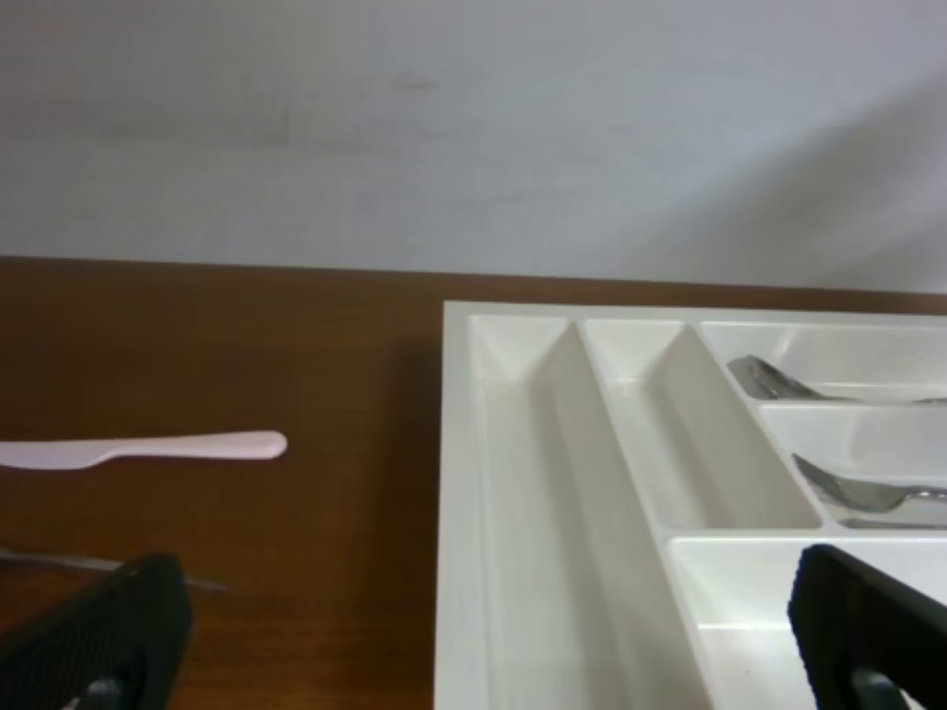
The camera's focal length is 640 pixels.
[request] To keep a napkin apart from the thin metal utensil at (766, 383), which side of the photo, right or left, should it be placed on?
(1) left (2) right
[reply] 1
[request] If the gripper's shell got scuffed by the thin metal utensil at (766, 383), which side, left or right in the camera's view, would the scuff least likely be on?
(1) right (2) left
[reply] 2
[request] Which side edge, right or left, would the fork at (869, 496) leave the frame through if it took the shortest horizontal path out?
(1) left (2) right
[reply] 2
